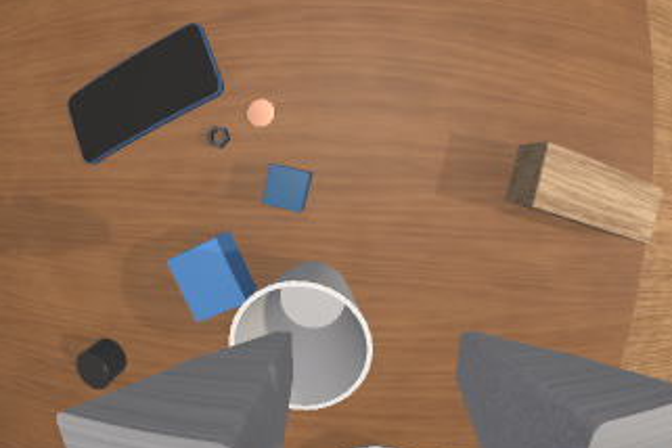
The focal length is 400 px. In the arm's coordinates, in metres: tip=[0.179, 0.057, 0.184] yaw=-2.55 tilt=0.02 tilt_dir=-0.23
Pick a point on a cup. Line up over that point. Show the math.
Cup: at (315, 331)
Where the gripper would land: (358, 248)
Offset right in the image: about -0.033 m
Offset up in the image: about -0.067 m
Image right, in the arm's axes = (cos(yaw), sin(yaw)) = (cos(-2.55), sin(-2.55)) = (-0.830, -0.558)
Image up, in the arm's axes = (-sin(yaw), cos(yaw)) = (0.558, -0.830)
Move = offset right * image right + offset up * image up = -0.033 * (-0.830, -0.558) + (-0.067) * (0.558, -0.830) = (-0.010, 0.074) m
Target = tip + move = (0.179, 0.057) + (-0.010, 0.074) = (0.169, 0.131) m
Distance to move = sqrt((-0.010)^2 + 0.074^2) = 0.075 m
Lined up before the move (within 0.02 m)? 0.075 >= 0.02, so no
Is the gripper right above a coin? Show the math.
Coin: at (260, 114)
Where the gripper would land: (358, 248)
Offset right in the image: about -0.078 m
Offset up in the image: about 0.102 m
Image right, in the arm's axes = (cos(yaw), sin(yaw)) = (cos(-2.55), sin(-2.55)) = (-0.830, -0.558)
Image up, in the arm's axes = (-sin(yaw), cos(yaw)) = (0.558, -0.830)
Move = offset right * image right + offset up * image up = -0.078 * (-0.830, -0.558) + 0.102 * (0.558, -0.830) = (0.122, -0.041) m
Target = tip + move = (0.179, 0.057) + (0.122, -0.041) = (0.301, 0.016) m
Distance to move = sqrt(0.122^2 + (-0.041)^2) = 0.129 m
Lined up (within 0.02 m)? 0.129 >= 0.02, so no
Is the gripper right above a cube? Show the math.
Cube: at (287, 187)
Where the gripper would land: (358, 248)
Offset right in the image: about -0.052 m
Offset up in the image: about 0.047 m
Image right, in the arm's axes = (cos(yaw), sin(yaw)) = (cos(-2.55), sin(-2.55)) = (-0.830, -0.558)
Image up, in the arm's axes = (-sin(yaw), cos(yaw)) = (0.558, -0.830)
Move = offset right * image right + offset up * image up = -0.052 * (-0.830, -0.558) + 0.047 * (0.558, -0.830) = (0.069, -0.010) m
Target = tip + move = (0.179, 0.057) + (0.069, -0.010) = (0.248, 0.047) m
Distance to move = sqrt(0.069^2 + (-0.010)^2) = 0.070 m
Lined up (within 0.02 m)? 0.070 >= 0.02, so no
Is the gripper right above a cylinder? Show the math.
Cylinder: at (101, 363)
Where the gripper would land: (358, 248)
Offset right in the image: about -0.219 m
Offset up in the image: about -0.103 m
Image right, in the arm's axes = (cos(yaw), sin(yaw)) = (cos(-2.55), sin(-2.55)) = (-0.830, -0.558)
Image up, in the arm's axes = (-sin(yaw), cos(yaw)) = (0.558, -0.830)
Move = offset right * image right + offset up * image up = -0.219 * (-0.830, -0.558) + (-0.103) * (0.558, -0.830) = (0.124, 0.208) m
Target = tip + move = (0.179, 0.057) + (0.124, 0.208) = (0.303, 0.265) m
Distance to move = sqrt(0.124^2 + 0.208^2) = 0.242 m
Lined up (within 0.02 m)? 0.242 >= 0.02, so no
